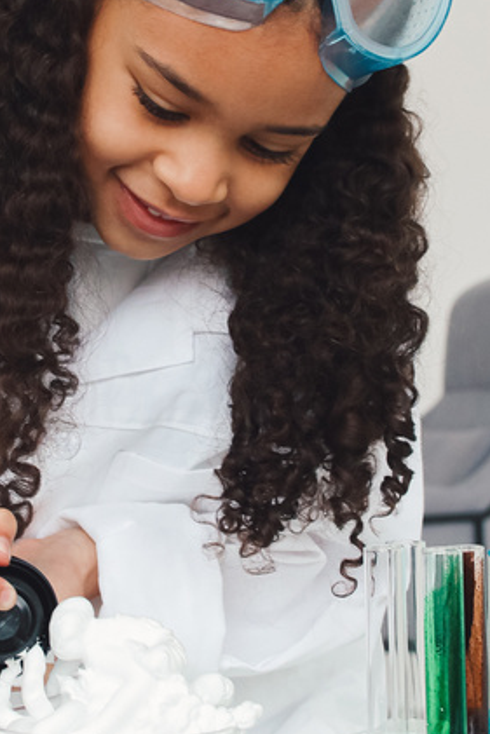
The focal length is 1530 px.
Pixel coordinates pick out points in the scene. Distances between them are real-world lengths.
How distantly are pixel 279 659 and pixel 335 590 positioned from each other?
8 cm

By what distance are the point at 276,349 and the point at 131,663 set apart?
0.54m

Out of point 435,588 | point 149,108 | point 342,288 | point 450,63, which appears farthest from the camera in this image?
point 450,63

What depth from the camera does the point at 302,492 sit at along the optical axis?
1.34 metres

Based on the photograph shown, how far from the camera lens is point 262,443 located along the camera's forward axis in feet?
4.41

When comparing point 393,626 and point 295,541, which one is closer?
point 393,626

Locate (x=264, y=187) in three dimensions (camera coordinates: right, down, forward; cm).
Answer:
(1, -14, 122)

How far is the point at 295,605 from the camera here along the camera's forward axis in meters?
1.38

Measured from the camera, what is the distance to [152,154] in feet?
3.86

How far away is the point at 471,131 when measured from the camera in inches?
173

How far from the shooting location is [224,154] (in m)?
1.16

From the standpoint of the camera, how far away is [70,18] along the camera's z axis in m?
1.24

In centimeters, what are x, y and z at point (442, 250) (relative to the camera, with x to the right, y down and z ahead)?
(56, -33, 437)

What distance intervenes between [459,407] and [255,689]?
2.32m

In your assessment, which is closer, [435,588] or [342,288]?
[435,588]

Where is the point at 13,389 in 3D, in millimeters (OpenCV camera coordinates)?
(-191, 19, 1253)

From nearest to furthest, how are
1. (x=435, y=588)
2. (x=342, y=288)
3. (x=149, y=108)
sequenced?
1. (x=435, y=588)
2. (x=149, y=108)
3. (x=342, y=288)

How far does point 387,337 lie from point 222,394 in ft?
0.52

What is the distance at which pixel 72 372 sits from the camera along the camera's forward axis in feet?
4.31

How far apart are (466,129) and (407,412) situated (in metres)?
3.12

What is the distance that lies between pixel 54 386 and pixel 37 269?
0.33ft

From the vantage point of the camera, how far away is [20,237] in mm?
1263
